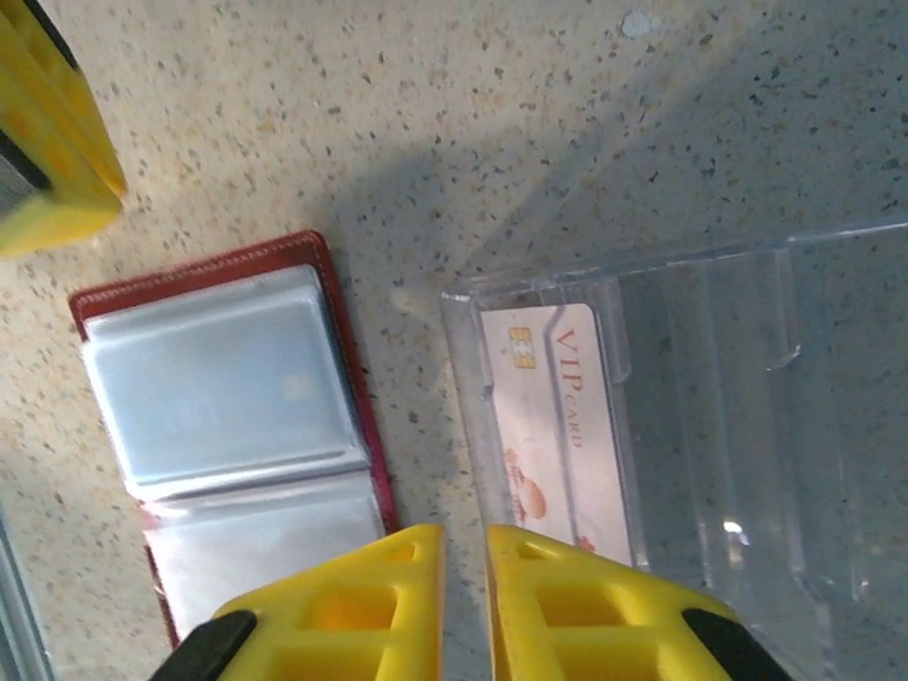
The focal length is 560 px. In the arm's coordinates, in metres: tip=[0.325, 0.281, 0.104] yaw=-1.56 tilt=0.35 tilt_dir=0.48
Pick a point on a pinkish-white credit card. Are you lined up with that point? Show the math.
Pinkish-white credit card: pixel (561, 427)
Going straight down, the gripper lands at: (504, 427)
Gap right in the image ≈ 0.017 m
Gap up in the image ≈ 0.005 m
Image right, in the arm's axes = (cos(yaw), sin(yaw)) = (cos(-1.56), sin(-1.56)) = (0.011, -1.000)
Image up, in the arm's axes = (-sin(yaw), cos(yaw)) = (1.000, 0.011)
Move = gap right × image right + gap up × image up = 0.017 × (0.011, -1.000) + 0.005 × (1.000, 0.011) = (0.005, -0.017) m
Target = tip + move = (0.325, 0.281) + (0.005, -0.017) = (0.330, 0.264) m
Distance to move = √(0.005² + (-0.017)²) = 0.018 m
Lined up (within 0.02 m)? 0.018 < 0.02, so yes
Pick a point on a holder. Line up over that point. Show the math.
Holder: pixel (229, 399)
Going straight down, the gripper lands at: (504, 427)
Gap right in the image ≈ -0.094 m
Gap up in the image ≈ 0.004 m
Image right, in the arm's axes = (cos(yaw), sin(yaw)) = (cos(-1.56), sin(-1.56)) = (0.011, -1.000)
Image up, in the arm's axes = (-sin(yaw), cos(yaw)) = (1.000, 0.011)
Move = gap right × image right + gap up × image up = -0.094 × (0.011, -1.000) + 0.004 × (1.000, 0.011) = (0.003, 0.094) m
Target = tip + move = (0.325, 0.281) + (0.003, 0.094) = (0.328, 0.375) m
Distance to move = √(0.003² + 0.094²) = 0.094 m
Already lined up (within 0.02 m)? 0.094 ≥ 0.02, so no
